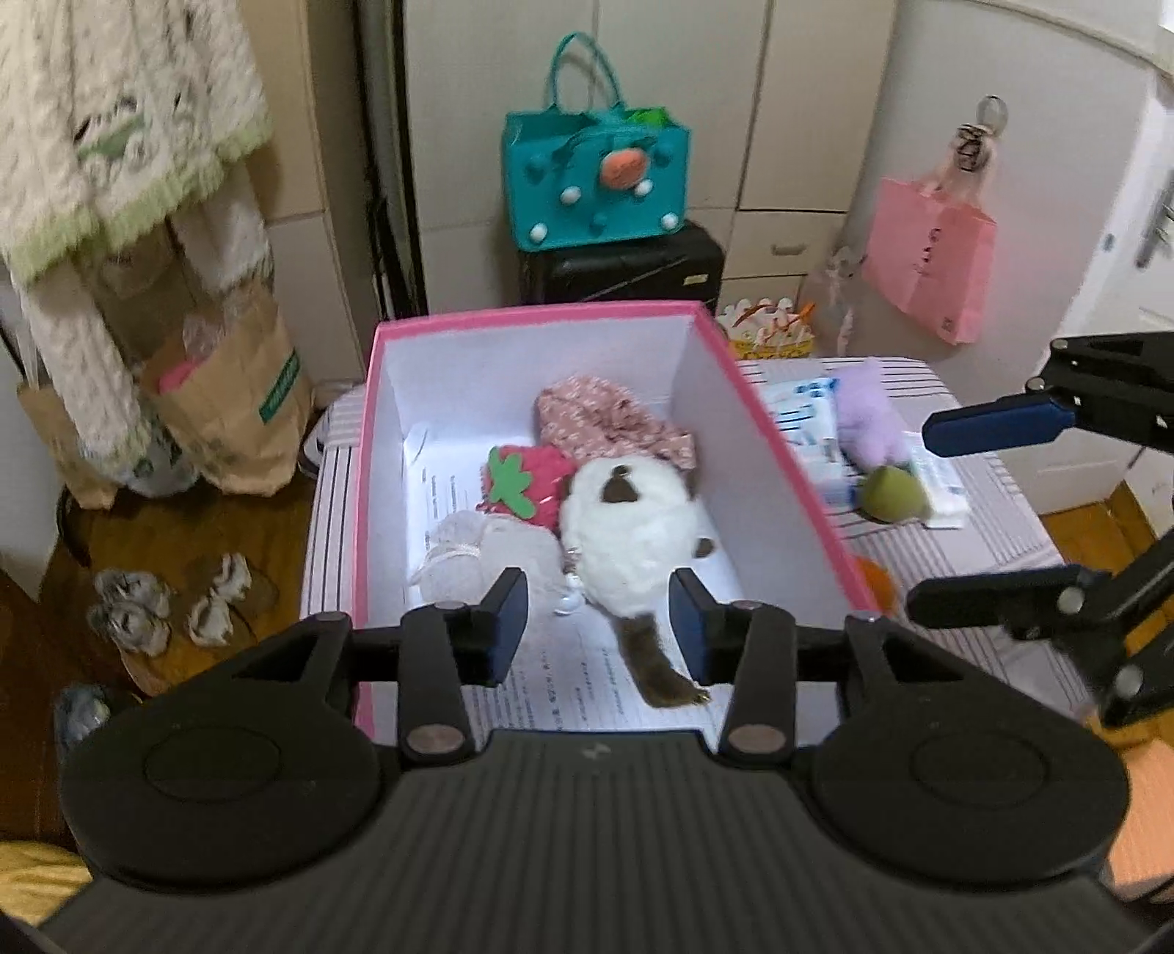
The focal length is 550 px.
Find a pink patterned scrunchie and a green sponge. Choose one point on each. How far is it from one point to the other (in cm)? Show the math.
Pink patterned scrunchie: pixel (588, 419), depth ~ 33.4 cm
Green sponge: pixel (890, 494), depth ~ 34.1 cm
Difference in the image plane ~ 21.5 cm
Depth difference = 34.1 - 33.4 = 0.7 cm
Distance = sqrt(difference in the image plane**2 + depth difference**2) = sqrt(21.5**2 + 0.7**2) = 21.5 cm
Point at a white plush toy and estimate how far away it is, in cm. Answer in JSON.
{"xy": [629, 525], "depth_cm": 26.6}
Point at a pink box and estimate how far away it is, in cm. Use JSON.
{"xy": [454, 385], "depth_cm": 33.7}
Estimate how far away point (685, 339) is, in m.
0.346
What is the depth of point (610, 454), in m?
0.325
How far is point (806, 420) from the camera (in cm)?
37.2
